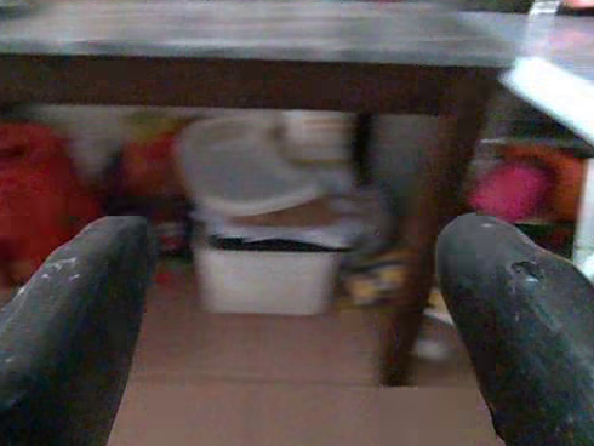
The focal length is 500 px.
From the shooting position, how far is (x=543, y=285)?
0.07 meters

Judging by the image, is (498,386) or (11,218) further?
(11,218)

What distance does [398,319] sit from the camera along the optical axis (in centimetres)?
92.4

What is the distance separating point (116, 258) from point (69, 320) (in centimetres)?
1.6

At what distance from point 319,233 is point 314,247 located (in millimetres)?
33

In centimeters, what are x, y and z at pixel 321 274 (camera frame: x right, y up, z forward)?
(5.3, -11.3, 109.8)

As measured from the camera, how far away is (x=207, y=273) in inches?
42.63

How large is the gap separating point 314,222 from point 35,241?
54.8 centimetres

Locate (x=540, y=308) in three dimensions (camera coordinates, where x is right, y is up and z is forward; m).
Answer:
(0.033, -0.012, 0.070)

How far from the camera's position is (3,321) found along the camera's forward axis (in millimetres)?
62

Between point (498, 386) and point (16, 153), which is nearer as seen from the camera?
point (498, 386)

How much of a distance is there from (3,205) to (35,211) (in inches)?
2.04

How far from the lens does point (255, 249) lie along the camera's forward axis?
1047mm

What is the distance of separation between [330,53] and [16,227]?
610mm

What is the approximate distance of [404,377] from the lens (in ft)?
3.37

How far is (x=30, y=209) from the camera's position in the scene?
832 mm

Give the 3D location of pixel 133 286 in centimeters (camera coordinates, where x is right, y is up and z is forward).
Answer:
(-2.8, -1.1, 8.4)

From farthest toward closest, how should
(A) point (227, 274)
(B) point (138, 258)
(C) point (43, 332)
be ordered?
(A) point (227, 274) > (B) point (138, 258) > (C) point (43, 332)

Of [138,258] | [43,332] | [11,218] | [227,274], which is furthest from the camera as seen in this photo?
[227,274]

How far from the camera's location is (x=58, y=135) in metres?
0.92

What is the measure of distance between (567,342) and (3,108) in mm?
1266

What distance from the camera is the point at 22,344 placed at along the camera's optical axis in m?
0.06

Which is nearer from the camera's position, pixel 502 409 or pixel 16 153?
pixel 502 409
